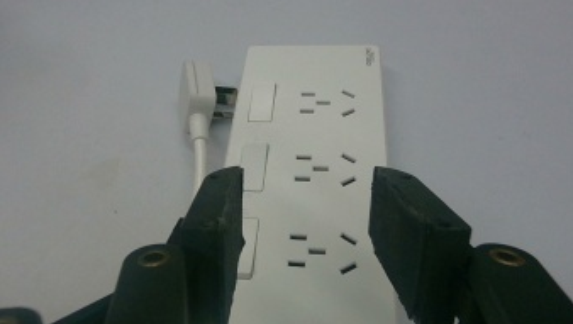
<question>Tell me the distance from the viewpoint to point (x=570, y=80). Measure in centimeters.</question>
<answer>24.3 centimeters</answer>
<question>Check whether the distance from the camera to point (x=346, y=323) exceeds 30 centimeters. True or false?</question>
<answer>False</answer>
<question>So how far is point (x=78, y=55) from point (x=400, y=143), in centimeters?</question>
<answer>25.2 centimeters</answer>
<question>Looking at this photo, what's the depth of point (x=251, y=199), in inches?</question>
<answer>7.2 inches</answer>
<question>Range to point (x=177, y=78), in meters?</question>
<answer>0.266 meters</answer>
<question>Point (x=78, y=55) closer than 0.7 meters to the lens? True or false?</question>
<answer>True</answer>
